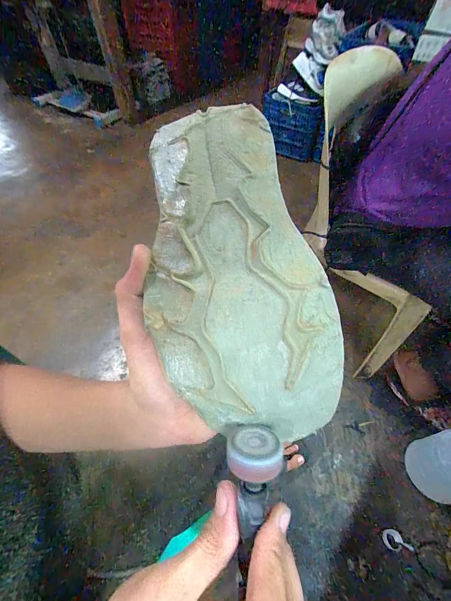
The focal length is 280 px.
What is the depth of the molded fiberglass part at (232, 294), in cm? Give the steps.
Edge pixels: (168, 124), (291, 443)
Physical size ≈ 23.2 cm
Size in the image = √((291 - 168)² + (443 - 124)²) = 342 px
Depth = focal length · physical size / size in the image = 280 · 23.2 / 342 = 19.0 cm
